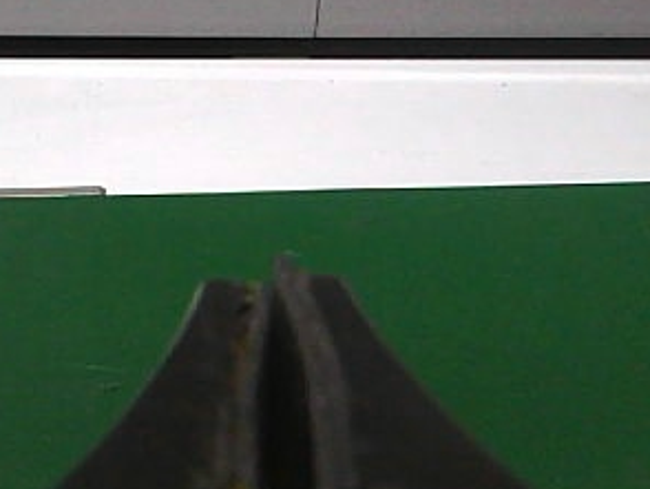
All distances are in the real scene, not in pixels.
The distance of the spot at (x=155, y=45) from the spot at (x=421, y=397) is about 21 inches.
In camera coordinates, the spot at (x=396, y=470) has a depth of 3 inches.
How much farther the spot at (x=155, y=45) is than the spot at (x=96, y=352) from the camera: 10 inches.
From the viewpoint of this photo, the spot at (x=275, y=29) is 24 inches away.
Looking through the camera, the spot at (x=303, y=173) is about 21 inches away.
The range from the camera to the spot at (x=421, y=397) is 4 inches.
